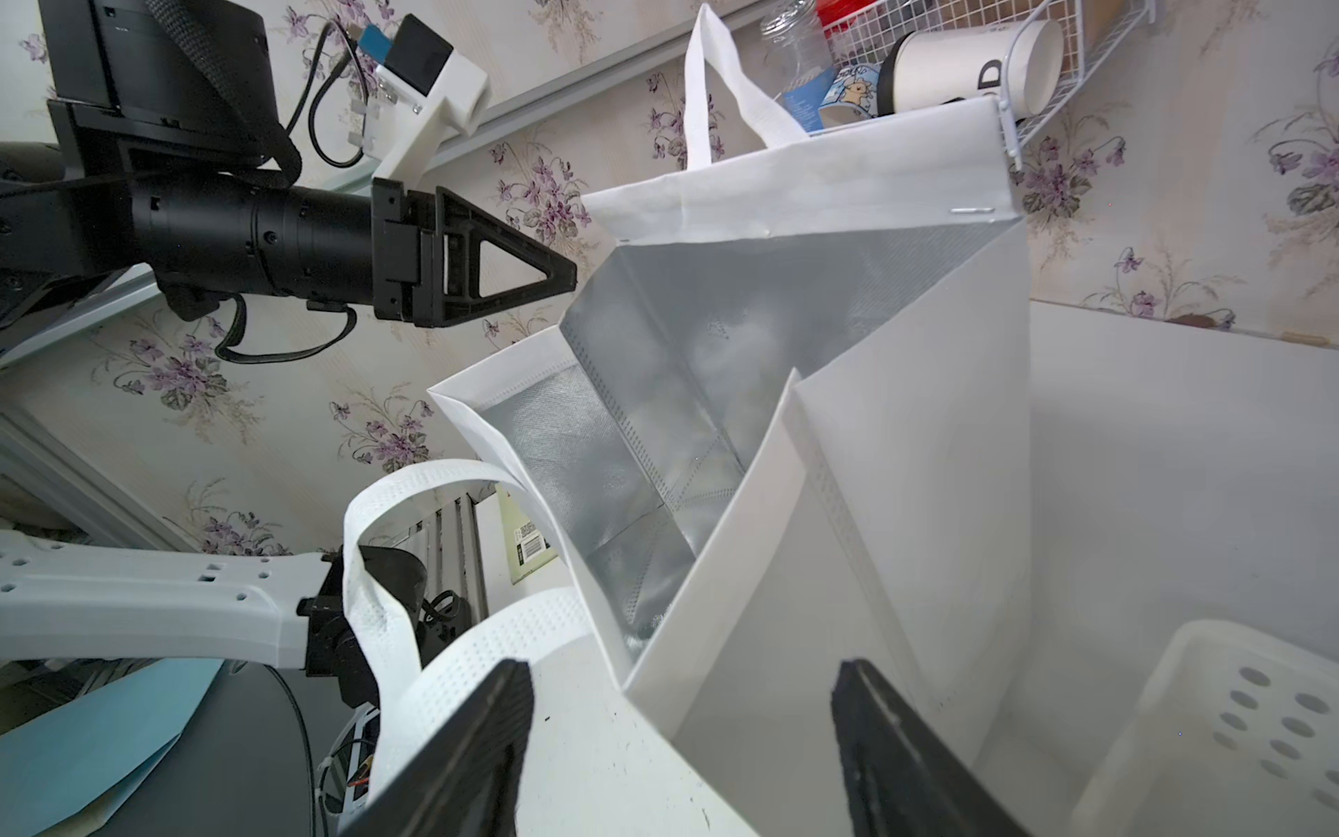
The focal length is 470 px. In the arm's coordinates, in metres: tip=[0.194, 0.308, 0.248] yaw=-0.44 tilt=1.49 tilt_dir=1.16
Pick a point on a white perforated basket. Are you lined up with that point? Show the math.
White perforated basket: pixel (1220, 759)
Spot straight below the gripper: (677, 683)
Offset right in the picture ≈ 0.188 m
Offset up in the picture ≈ 0.056 m (as if seen from straight overhead; perspective puts the point's pixel below the landing spot)
Picture right, in the arm's axes = (cos(yaw), sin(yaw)) = (cos(-0.44), sin(-0.44)) = (0.905, -0.426)
Picture up, in the arm's axes = (-sin(yaw), cos(yaw)) = (0.426, 0.905)
Move = offset right × picture right + offset up × picture up = 0.188 × (0.905, -0.426) + 0.056 × (0.426, 0.905) = (0.194, -0.029) m
Target = tip + move = (0.194, 0.308) + (0.194, -0.029) = (0.388, 0.279) m
Length of the move = √(0.194² + (-0.029)²) = 0.196 m
Lined up (within 0.02 m)? 0.196 ≥ 0.02, so no
